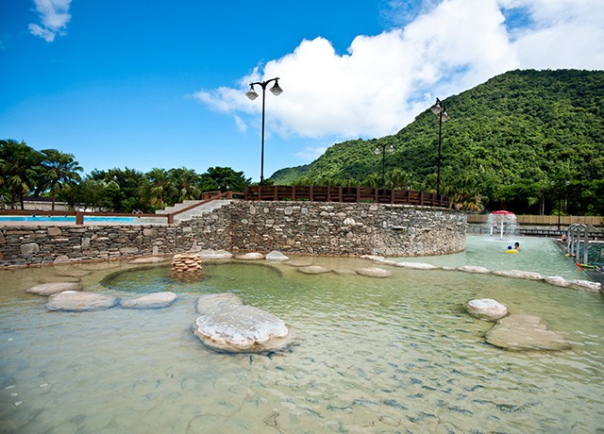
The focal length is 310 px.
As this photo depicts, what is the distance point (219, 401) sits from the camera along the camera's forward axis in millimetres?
3713

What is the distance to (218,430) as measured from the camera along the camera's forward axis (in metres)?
3.21

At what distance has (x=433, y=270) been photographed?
500 inches

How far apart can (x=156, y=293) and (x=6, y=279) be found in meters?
5.69

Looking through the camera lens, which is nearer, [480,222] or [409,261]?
[409,261]

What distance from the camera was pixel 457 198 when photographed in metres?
49.5

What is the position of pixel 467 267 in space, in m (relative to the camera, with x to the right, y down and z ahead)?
(6.91, 2.11, 12.91)

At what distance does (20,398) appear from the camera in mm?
3650

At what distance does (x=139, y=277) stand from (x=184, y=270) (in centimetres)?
147

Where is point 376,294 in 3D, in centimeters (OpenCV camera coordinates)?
(211, 222, 883)

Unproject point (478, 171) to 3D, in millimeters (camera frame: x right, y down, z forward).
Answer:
(35342, -9191, 62125)

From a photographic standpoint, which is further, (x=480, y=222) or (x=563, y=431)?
(x=480, y=222)

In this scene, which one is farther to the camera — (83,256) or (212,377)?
(83,256)

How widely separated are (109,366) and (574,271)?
17.0 meters

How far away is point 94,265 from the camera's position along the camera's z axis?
1216 cm

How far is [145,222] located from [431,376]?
591 inches

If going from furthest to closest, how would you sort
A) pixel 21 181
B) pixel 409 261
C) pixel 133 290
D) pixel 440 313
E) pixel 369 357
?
pixel 21 181 > pixel 409 261 > pixel 133 290 > pixel 440 313 > pixel 369 357

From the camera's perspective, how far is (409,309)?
7.52 meters

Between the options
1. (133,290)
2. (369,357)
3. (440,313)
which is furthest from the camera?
(133,290)

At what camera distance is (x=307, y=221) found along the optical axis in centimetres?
1653

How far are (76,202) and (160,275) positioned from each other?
134 feet

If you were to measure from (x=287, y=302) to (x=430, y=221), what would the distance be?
41.7ft

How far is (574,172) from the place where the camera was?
57.2 metres
